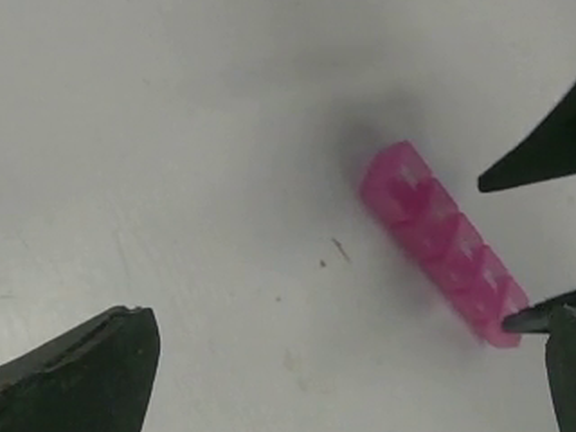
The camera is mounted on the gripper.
Operator: Find the depth of point (389,76).
(A) 0.616 metres
(B) 0.283 metres
(C) 0.418 metres
(D) 0.909 metres
Robot: (C)
Operator: What's the depth of point (170,11) in this frame?
(A) 0.314 metres
(B) 0.621 metres
(C) 0.159 metres
Robot: (A)
Operator: How far is point (62,150) from where the picture was taken?
(A) 0.122 metres
(B) 0.571 metres
(C) 0.264 metres
Robot: (C)
Operator: Work out which of point (180,256) and point (486,108) is closer to the camera.
(A) point (180,256)
(B) point (486,108)
Robot: (A)
Operator: how far point (62,150) from point (486,108)
(A) 0.322 metres
(B) 0.184 metres
(C) 0.564 metres
Robot: (A)
Operator: What's the distance from my viewpoint to point (506,110)?
(A) 0.513 metres
(B) 0.902 metres
(C) 0.292 metres
Robot: (A)
